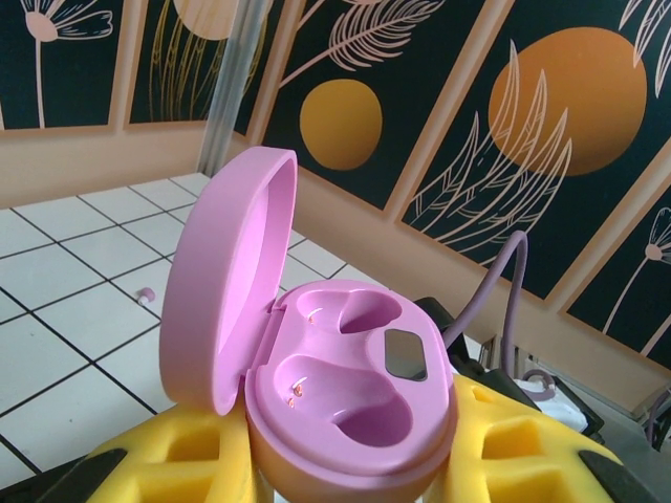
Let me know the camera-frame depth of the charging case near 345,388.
That's 78 millimeters.
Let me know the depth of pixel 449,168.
That's 770 millimeters.
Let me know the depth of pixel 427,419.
That's 70 millimeters.
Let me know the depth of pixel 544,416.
That's 70 millimeters.
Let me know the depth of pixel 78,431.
That's 374 millimeters.
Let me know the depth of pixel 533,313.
That's 786 millimeters.
